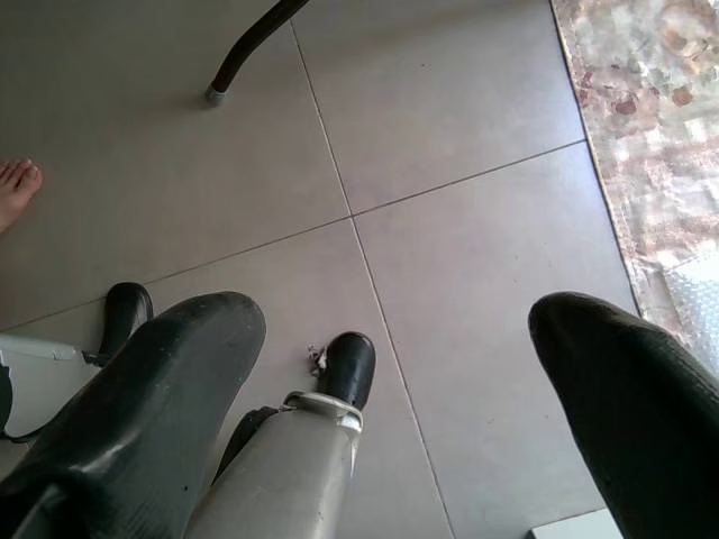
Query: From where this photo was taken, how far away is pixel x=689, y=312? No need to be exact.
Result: 25 in.
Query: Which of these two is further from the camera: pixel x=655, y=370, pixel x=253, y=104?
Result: The more distant is pixel x=253, y=104.
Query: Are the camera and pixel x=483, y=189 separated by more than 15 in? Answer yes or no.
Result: Yes
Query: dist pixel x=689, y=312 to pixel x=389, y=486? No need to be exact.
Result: Close to 19 in.
